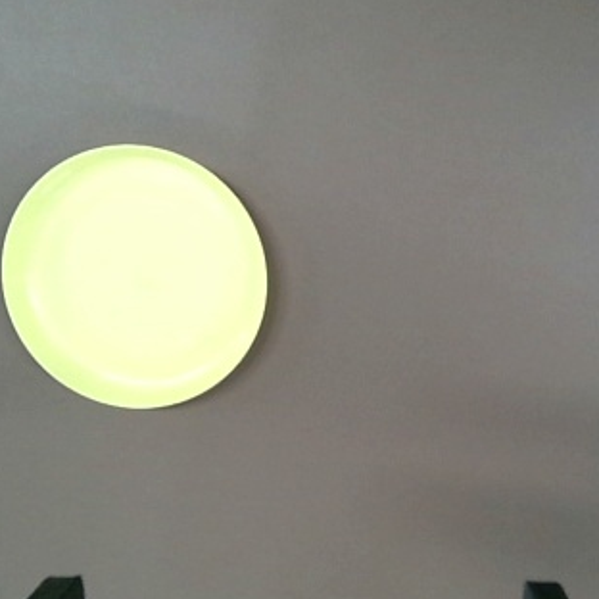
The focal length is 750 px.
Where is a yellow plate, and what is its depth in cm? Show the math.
Position in the image: (133, 250)
Edge pixels: (2, 277), (265, 277)
Size in the image = 265 − 2 = 263 px
Real size ≈ 18.3 cm
Distance = focal length × real size ÷ size in the image = 750 × 18.3 ÷ 263 = 52.2 cm
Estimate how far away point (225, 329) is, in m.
0.53
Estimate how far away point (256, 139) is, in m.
0.51
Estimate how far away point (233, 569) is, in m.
0.56
